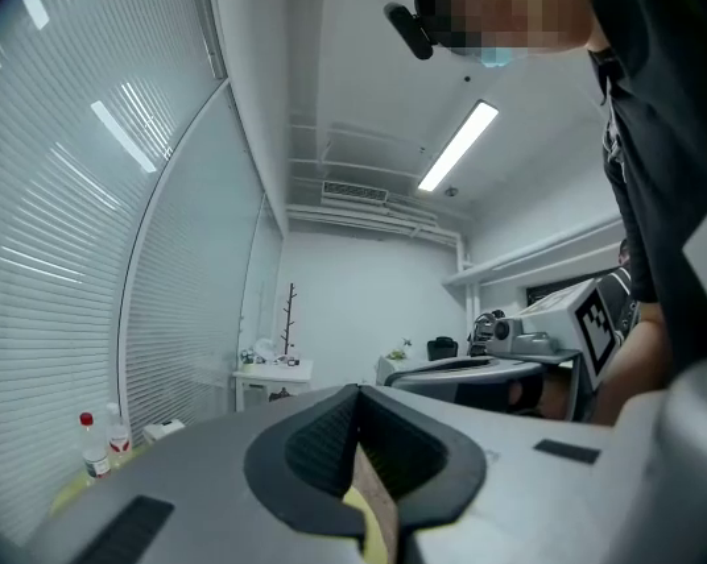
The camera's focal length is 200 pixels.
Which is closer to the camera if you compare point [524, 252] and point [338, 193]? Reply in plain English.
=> That's point [524, 252].
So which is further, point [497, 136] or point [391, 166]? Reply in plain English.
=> Point [391, 166] is the farther one.
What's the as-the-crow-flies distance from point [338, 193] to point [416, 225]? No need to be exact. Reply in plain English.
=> It's about 4 ft.
